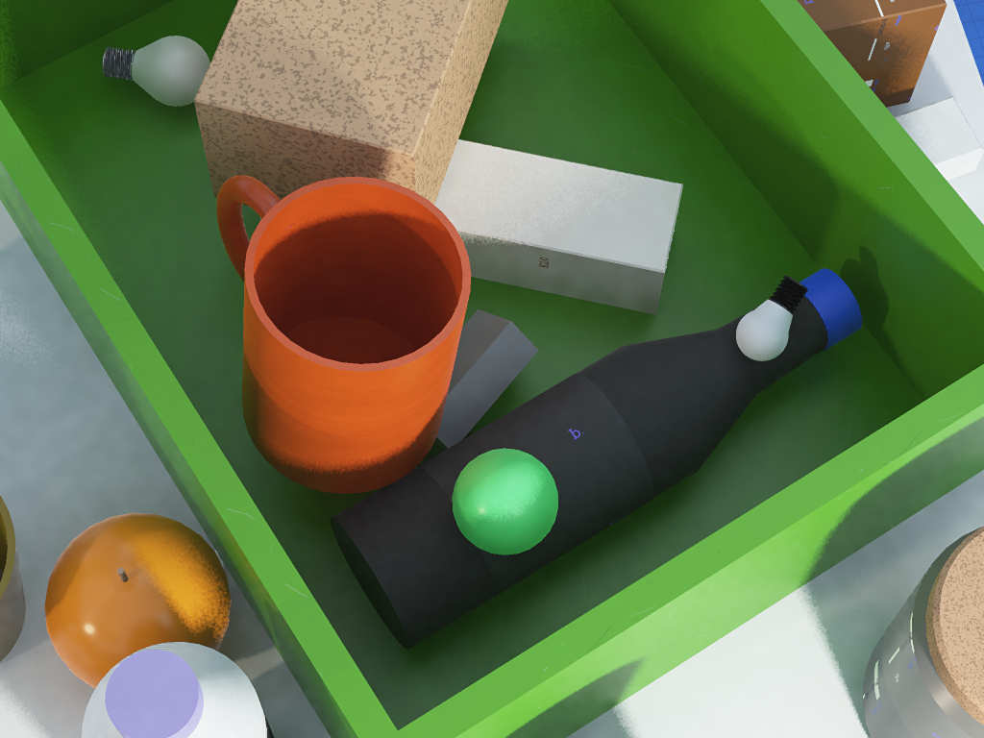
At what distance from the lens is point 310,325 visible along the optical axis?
79.8 cm

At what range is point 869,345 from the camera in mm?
850

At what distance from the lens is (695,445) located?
2.562 ft

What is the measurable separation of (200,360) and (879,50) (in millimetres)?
323

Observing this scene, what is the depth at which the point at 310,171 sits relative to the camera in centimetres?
78.2

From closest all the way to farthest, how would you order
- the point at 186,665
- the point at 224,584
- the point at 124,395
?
the point at 186,665
the point at 224,584
the point at 124,395

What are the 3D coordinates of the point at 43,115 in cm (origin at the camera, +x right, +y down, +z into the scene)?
(-20.3, -11.5, 89.1)

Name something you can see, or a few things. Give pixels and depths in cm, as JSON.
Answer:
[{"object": "ball", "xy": [504, 502], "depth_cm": 71.7}, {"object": "bulb", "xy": [161, 68], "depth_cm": 86.8}]

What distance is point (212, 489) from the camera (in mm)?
696

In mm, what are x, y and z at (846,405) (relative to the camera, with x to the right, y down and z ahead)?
(151, 15, 838)

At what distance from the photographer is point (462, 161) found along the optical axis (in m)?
0.836

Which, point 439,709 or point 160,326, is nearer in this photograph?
point 439,709

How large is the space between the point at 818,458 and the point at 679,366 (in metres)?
0.086

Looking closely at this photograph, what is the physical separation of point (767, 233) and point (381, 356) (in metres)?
0.191

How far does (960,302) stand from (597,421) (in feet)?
0.487

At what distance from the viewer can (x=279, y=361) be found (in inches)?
27.32

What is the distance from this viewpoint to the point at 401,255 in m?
0.751

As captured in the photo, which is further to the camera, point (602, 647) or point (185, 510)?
point (185, 510)
